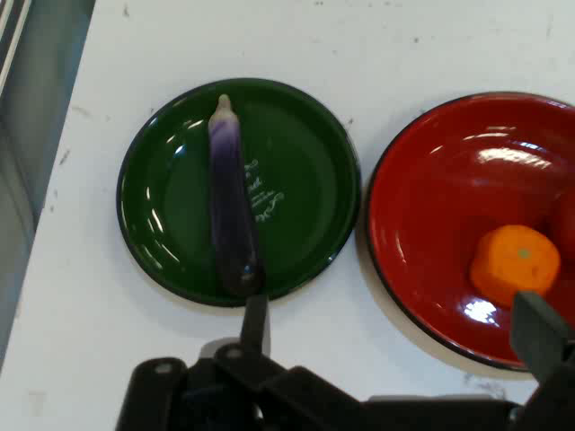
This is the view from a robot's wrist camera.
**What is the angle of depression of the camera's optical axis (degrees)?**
Roughly 69 degrees

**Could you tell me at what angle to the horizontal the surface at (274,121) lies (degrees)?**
Roughly 19 degrees

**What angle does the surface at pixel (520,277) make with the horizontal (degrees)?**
Roughly 9 degrees

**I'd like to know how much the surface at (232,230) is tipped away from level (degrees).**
Roughly 8 degrees

